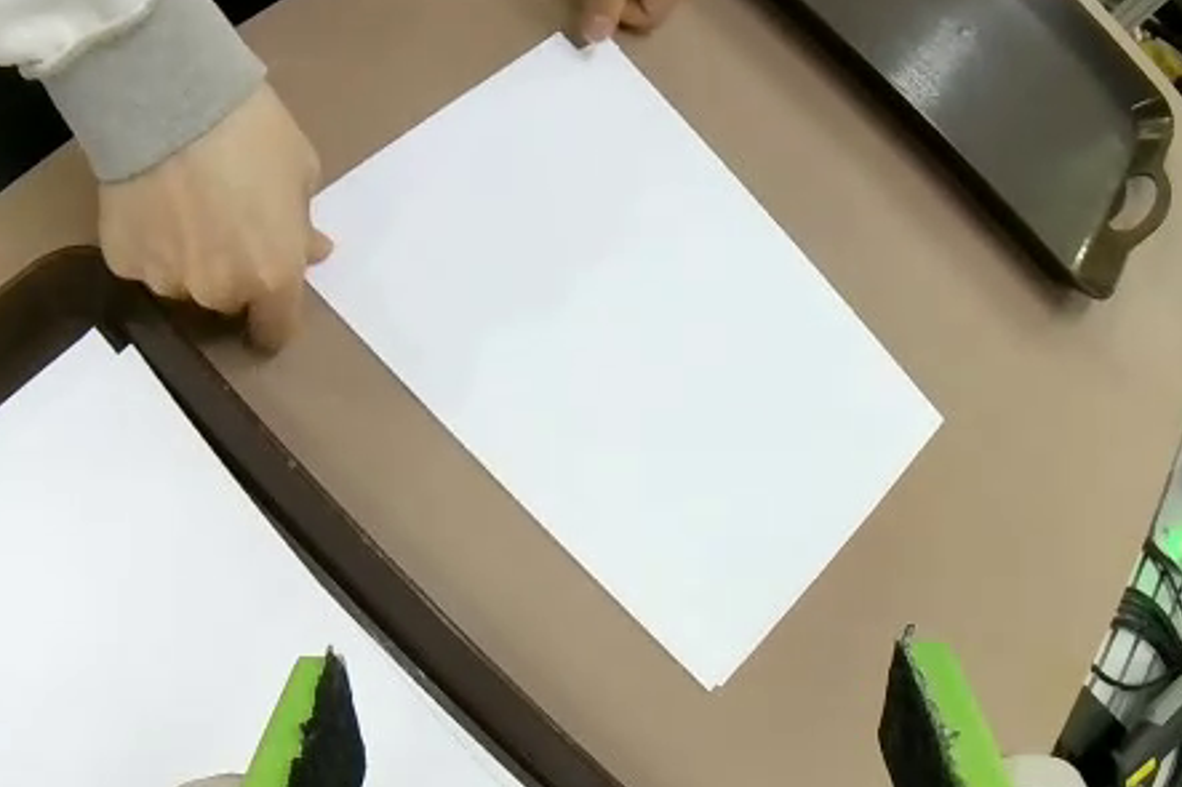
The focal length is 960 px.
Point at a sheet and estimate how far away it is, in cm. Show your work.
Pixel: (553, 260)
Edges: (423, 123), (831, 560)
Size in pixels = sqrt((831 - 423)**2 + (560 - 123)**2) = 598 px
Real size ~ 30.4 cm
Depth = focal length * real size / size in pixels = 960 * 30.4 / 598 = 48.8 cm
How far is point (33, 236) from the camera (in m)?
0.384
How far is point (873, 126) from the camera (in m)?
0.594
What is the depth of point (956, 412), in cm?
53.8
